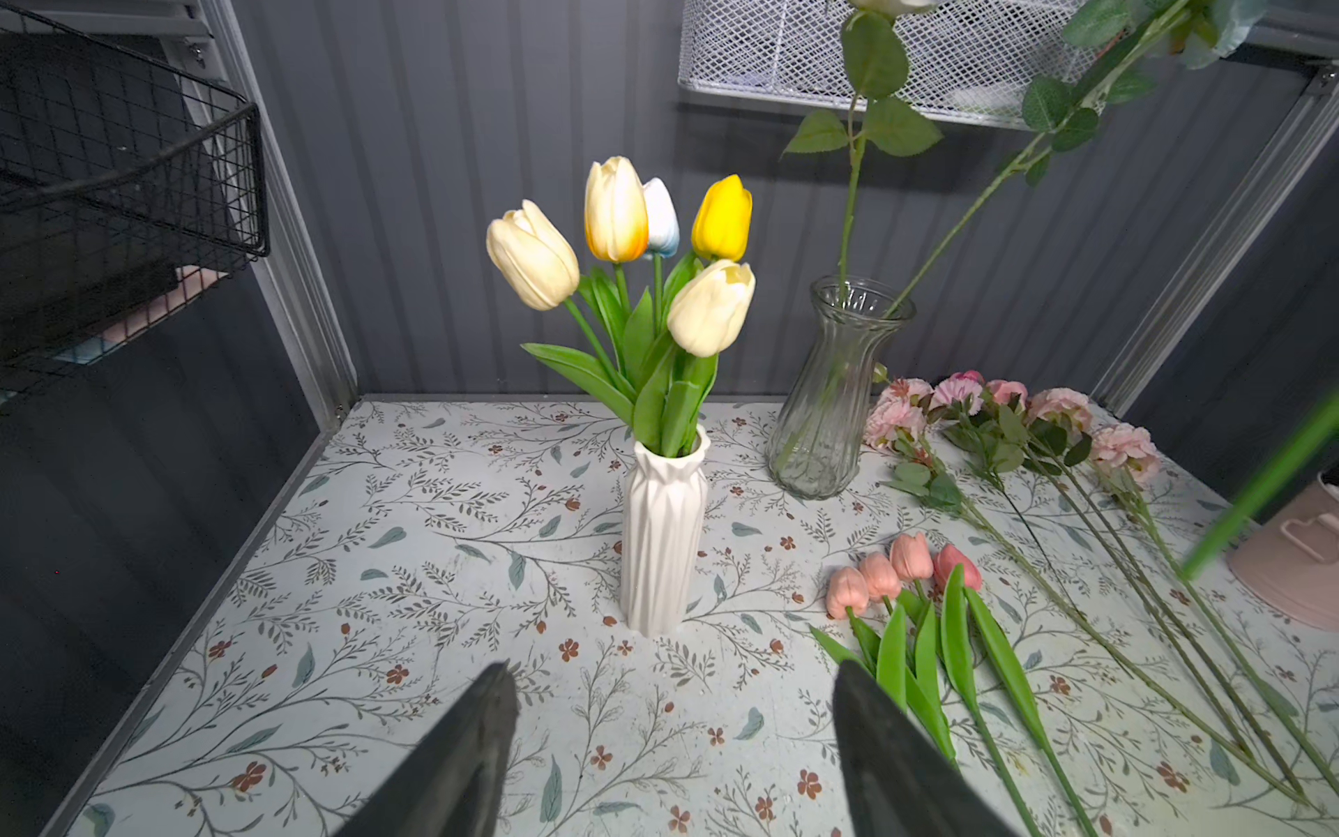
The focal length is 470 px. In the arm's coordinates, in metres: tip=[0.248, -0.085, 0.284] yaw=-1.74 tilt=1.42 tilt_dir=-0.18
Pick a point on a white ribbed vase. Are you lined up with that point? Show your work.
White ribbed vase: at (667, 483)
Spot straight below the gripper: below the picture
Gap right in the picture ≈ 0.007 m
Gap up in the picture ≈ 0.178 m
Picture right, in the arm's axes = (cos(yaw), sin(yaw)) = (cos(-1.74), sin(-1.74)) = (-0.168, -0.986)
Picture up, in the arm's axes = (-sin(yaw), cos(yaw)) = (0.986, -0.168)
Move = gap right × picture right + gap up × picture up = 0.007 × (-0.168, -0.986) + 0.178 × (0.986, -0.168) = (0.174, -0.037) m
New position = tip + move = (0.248, -0.085) + (0.174, -0.037) = (0.422, -0.122) m
Length of the move = √(0.174² + (-0.037)²) = 0.178 m
Lined up (within 0.02 m)? 0.178 ≥ 0.02, so no
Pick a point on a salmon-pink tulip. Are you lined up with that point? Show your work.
Salmon-pink tulip: at (848, 591)
Spot straight below the gripper: below the picture
Gap right in the picture ≈ 0.174 m
Gap up in the picture ≈ 0.202 m
Picture right, in the arm's axes = (cos(yaw), sin(yaw)) = (cos(-1.74), sin(-1.74)) = (-0.168, -0.986)
Picture up, in the arm's axes = (-sin(yaw), cos(yaw)) = (0.986, -0.168)
Move = gap right × picture right + gap up × picture up = 0.174 × (-0.168, -0.986) + 0.202 × (0.986, -0.168) = (0.170, -0.205) m
New position = tip + move = (0.248, -0.085) + (0.170, -0.205) = (0.418, -0.290) m
Length of the move = √(0.170² + (-0.205)²) = 0.266 m
Lined up (within 0.02 m)? 0.266 ≥ 0.02, so no
